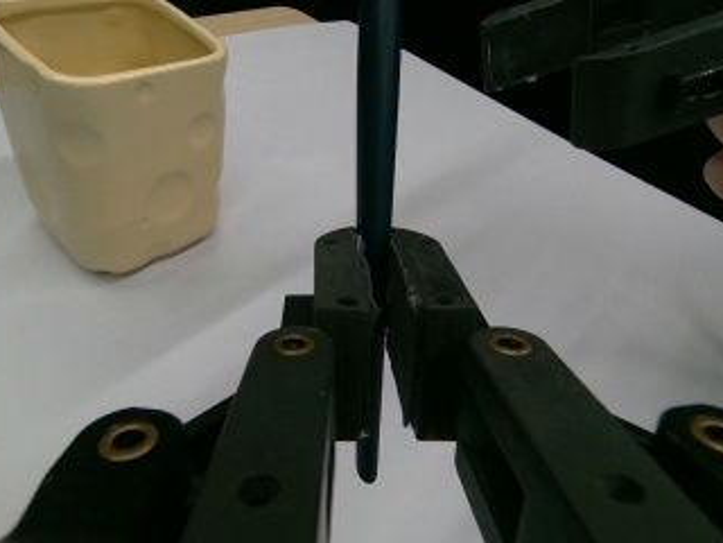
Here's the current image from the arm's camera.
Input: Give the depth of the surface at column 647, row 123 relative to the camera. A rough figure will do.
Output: Close to 0.13 m.
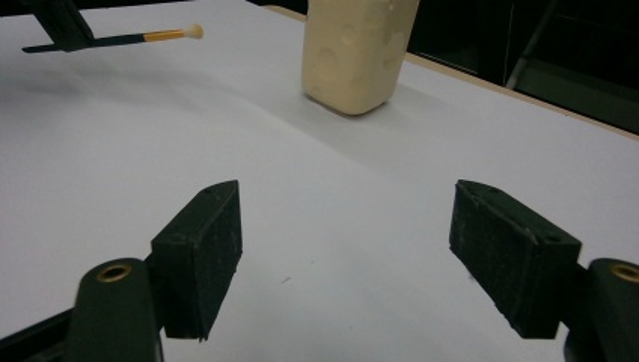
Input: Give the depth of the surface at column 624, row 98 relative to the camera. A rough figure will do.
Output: Close to 1.28 m.
